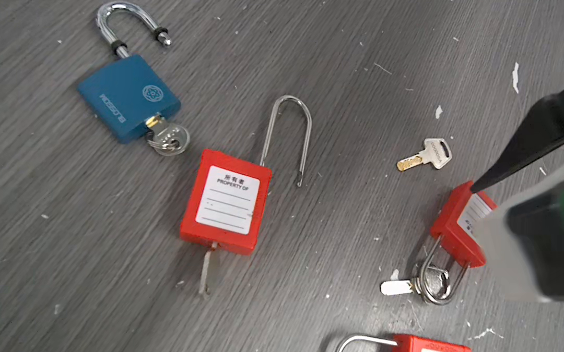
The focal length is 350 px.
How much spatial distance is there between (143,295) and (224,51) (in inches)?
5.91

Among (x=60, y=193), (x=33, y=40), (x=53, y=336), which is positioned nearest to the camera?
(x=53, y=336)

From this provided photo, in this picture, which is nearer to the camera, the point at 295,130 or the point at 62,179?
the point at 62,179

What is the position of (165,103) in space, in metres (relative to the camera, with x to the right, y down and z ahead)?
(-0.063, -0.037, 0.209)

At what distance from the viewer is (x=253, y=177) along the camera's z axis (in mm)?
200

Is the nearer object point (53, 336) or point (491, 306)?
point (53, 336)

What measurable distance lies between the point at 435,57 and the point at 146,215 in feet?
0.841

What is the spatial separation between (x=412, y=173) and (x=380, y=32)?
0.117 meters

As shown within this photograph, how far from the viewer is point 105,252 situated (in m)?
0.190

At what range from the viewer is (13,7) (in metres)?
0.222

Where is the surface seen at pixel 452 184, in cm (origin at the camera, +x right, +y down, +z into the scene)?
(13.3, 0.6, 25.7)

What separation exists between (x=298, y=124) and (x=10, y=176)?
15.6 centimetres

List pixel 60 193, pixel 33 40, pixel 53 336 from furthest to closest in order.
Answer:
pixel 33 40 → pixel 60 193 → pixel 53 336

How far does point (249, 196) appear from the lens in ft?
0.641

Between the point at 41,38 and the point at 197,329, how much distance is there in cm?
17.3

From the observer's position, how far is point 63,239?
18.8cm

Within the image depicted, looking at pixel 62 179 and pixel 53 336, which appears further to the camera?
pixel 62 179

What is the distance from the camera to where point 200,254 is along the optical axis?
0.654 feet

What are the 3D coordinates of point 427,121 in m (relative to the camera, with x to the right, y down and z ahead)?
(0.118, -0.041, 0.271)

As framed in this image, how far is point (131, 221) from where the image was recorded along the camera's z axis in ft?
0.649

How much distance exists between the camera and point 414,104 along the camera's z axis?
0.274 metres

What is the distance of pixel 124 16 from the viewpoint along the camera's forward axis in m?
0.237

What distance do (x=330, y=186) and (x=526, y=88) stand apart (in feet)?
0.780
